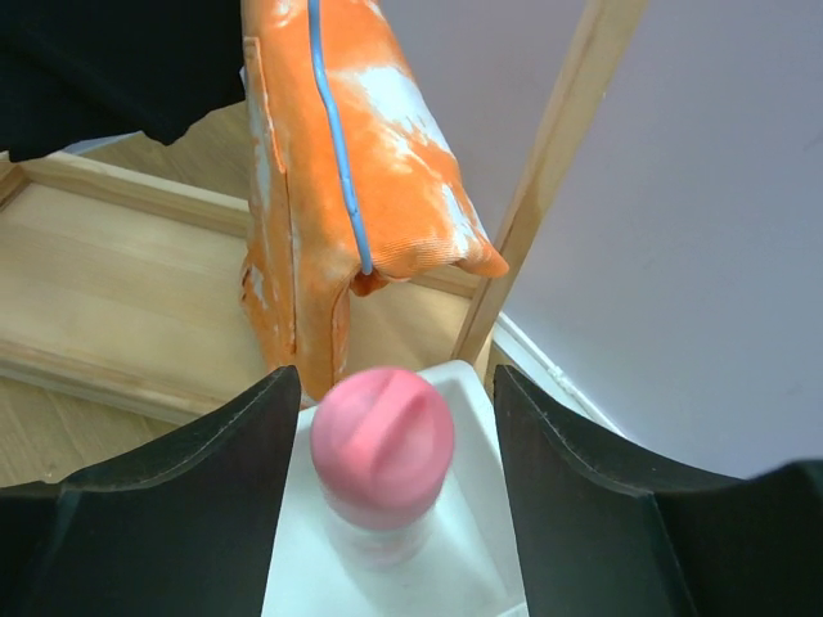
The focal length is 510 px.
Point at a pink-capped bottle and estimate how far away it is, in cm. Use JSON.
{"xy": [381, 427], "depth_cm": 13.6}
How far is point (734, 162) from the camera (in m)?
0.318
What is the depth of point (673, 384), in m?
0.446
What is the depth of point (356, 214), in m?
0.177
